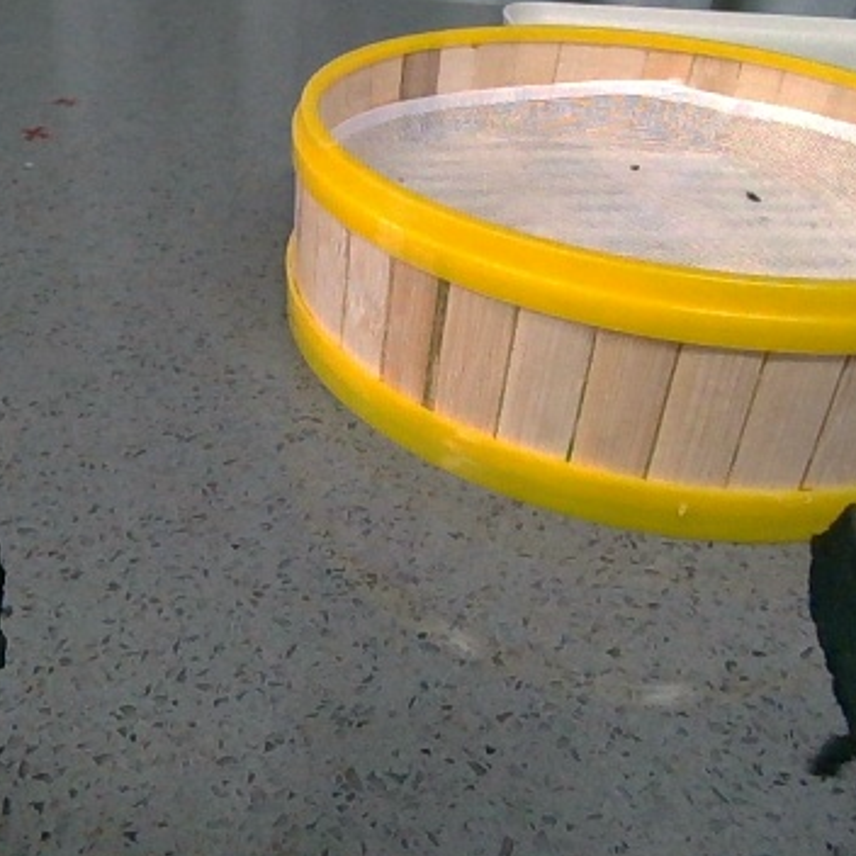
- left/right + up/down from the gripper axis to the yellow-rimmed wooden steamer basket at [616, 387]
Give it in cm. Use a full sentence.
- The in-plane displacement from the gripper axis to the yellow-rimmed wooden steamer basket at [616, 387] amounts to 5.8 centimetres right and 4.2 centimetres down.
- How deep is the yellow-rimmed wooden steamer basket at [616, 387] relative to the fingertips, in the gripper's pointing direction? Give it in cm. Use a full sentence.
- Projected onto the approach axis, the distance from the fingertips to the yellow-rimmed wooden steamer basket comes to 10.4 centimetres.
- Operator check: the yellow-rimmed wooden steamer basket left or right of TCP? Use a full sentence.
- To line up with the yellow-rimmed wooden steamer basket, the gripper must shift right.
